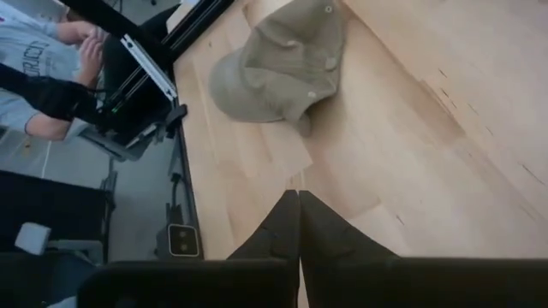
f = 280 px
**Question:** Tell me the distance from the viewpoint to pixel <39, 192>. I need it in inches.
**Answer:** 76.8in

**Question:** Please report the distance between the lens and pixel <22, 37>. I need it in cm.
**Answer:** 124.1cm

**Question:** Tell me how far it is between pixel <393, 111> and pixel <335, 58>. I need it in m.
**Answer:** 0.108m

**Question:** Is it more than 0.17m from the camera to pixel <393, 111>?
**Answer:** yep

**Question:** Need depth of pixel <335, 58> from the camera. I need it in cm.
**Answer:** 35.0cm

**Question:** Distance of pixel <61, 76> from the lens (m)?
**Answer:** 1.242m

